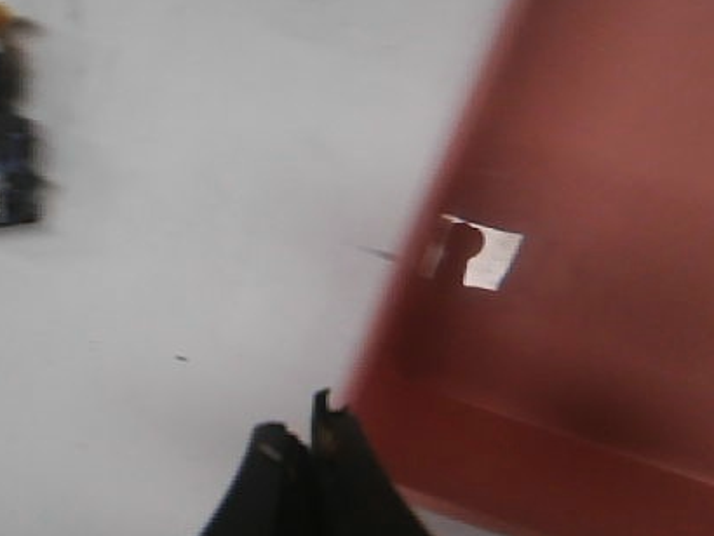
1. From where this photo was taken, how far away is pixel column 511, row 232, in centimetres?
29.8
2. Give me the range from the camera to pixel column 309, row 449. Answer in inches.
4.1
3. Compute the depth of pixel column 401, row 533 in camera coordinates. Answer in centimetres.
8.5
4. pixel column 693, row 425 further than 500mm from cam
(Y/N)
N
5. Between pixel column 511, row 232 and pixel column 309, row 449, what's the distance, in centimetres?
20.4
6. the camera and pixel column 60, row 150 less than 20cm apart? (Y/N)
N
